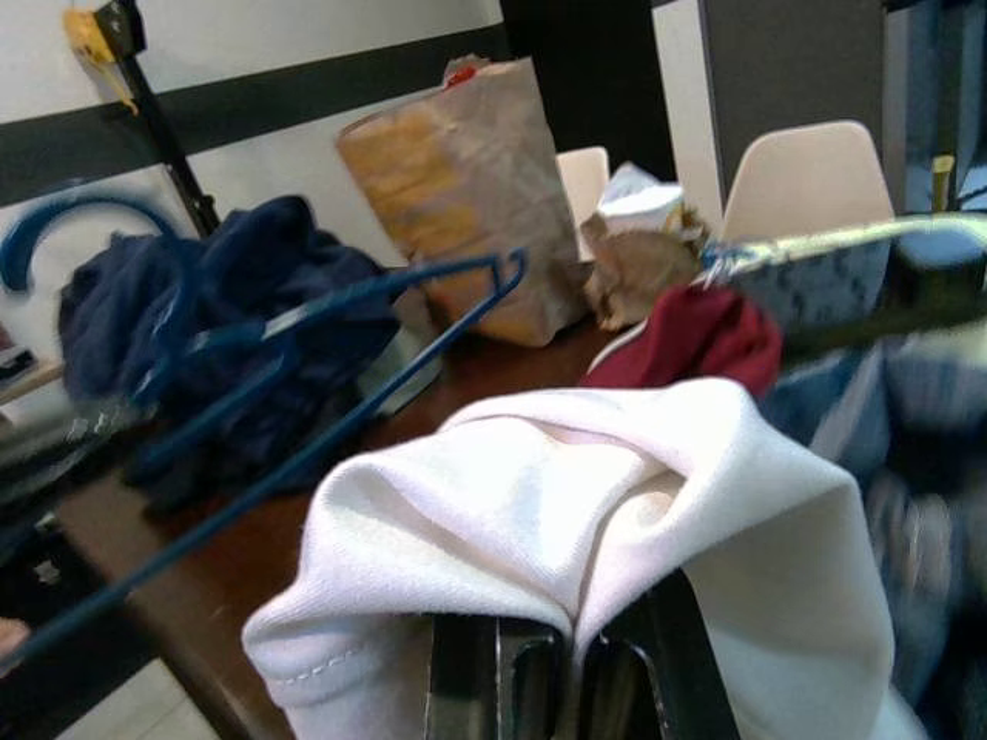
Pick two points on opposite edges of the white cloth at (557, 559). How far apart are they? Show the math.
True size ≈ 7.4 cm
Opposite edges: (299, 559), (873, 559)
Size in the image = 873 - 299 = 574 px
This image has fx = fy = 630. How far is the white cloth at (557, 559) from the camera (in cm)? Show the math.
Distance from the camera = focal length * true size / size in the image = 630 * 7.4 / 574 = 8.1 cm
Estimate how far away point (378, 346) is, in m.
0.637
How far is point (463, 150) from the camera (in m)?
0.620
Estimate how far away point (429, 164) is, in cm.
61.6
